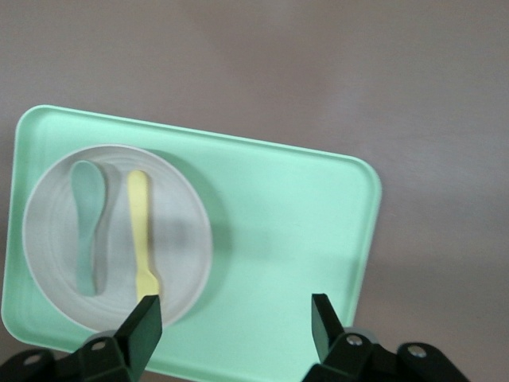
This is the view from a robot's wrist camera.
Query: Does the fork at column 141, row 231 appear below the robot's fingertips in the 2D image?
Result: no
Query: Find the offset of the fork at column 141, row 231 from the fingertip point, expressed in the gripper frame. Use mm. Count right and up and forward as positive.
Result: -109, 1, 161
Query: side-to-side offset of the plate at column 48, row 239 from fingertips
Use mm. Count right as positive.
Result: -214
